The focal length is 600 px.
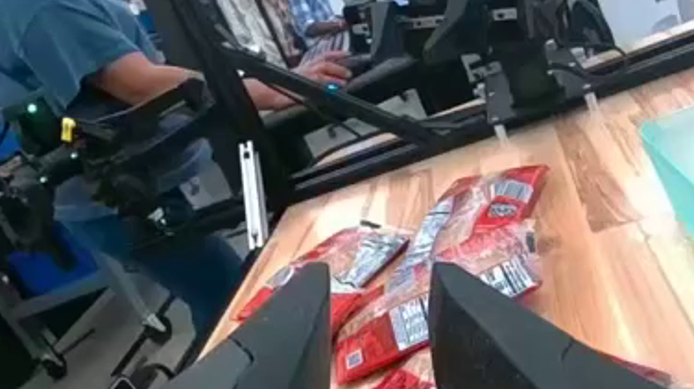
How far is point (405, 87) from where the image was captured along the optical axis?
1.16m

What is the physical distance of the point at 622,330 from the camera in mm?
366

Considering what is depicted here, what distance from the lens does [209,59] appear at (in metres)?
0.78

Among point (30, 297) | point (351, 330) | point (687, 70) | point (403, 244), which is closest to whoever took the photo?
point (351, 330)

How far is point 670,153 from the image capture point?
1.453 feet

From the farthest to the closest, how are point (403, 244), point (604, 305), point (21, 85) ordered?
point (21, 85) → point (403, 244) → point (604, 305)

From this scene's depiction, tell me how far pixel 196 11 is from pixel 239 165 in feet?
0.71

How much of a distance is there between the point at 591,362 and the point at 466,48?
55.4cm

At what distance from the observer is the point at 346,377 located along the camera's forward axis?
404 mm

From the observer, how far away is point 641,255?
1.395 ft

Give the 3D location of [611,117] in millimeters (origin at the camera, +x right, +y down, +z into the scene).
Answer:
(289, -85, 665)

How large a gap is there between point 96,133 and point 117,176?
67mm

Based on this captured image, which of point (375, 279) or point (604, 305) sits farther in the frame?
point (375, 279)

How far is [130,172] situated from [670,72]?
0.72 metres

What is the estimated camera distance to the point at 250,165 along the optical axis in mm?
816

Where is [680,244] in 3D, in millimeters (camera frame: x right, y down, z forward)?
(229, 34, 419)

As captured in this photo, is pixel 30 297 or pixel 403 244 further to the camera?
pixel 30 297

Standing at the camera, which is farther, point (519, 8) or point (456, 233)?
point (519, 8)

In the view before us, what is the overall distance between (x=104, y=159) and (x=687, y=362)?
0.77 meters

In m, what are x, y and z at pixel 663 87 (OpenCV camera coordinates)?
(0.352, -0.119, 0.678)

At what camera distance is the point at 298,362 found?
0.227 feet

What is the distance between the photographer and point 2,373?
8.199 feet

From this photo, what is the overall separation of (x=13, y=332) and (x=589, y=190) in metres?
2.71
